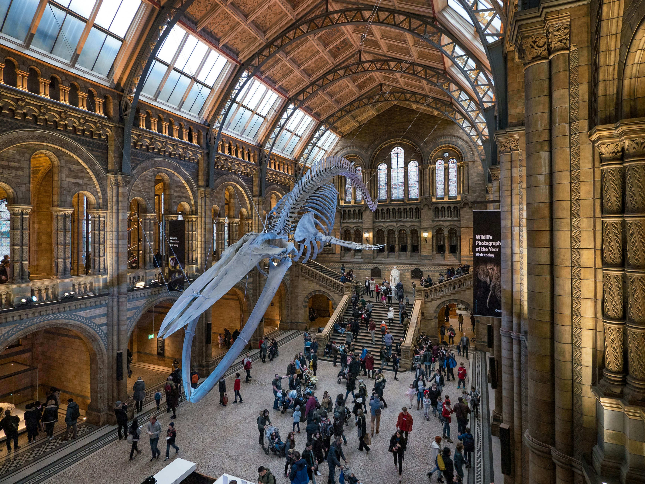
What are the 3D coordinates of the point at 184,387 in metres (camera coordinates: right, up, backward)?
(-2.51, -2.64, -6.49)

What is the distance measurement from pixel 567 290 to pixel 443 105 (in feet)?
69.8

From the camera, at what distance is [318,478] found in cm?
880

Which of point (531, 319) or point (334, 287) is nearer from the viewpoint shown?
point (531, 319)

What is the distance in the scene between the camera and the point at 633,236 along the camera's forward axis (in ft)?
12.6

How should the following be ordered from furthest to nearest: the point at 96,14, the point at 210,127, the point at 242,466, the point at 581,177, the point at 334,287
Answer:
the point at 334,287 > the point at 210,127 > the point at 96,14 > the point at 242,466 > the point at 581,177

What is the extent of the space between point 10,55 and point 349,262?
73.6ft

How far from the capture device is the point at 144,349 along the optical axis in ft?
62.3

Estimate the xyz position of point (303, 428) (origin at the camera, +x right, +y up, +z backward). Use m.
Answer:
(-0.59, -5.86, -11.32)

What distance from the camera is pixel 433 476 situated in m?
8.85

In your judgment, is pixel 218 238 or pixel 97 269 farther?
pixel 218 238

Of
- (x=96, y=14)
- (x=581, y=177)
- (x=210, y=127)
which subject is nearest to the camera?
(x=581, y=177)

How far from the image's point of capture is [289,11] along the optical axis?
15.5 metres

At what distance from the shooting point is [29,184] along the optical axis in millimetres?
10841

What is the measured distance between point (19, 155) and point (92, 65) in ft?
13.1

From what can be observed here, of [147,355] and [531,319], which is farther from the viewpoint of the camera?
[147,355]

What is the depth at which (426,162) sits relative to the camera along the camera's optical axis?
27.1 meters

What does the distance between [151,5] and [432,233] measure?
21.5 metres

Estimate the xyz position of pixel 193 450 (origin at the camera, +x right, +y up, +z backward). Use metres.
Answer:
(-3.67, -5.90, -10.15)

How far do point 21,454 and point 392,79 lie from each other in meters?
23.7

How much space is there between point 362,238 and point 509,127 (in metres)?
20.7

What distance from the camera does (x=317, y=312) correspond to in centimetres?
2964

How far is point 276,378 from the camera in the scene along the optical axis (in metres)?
12.5
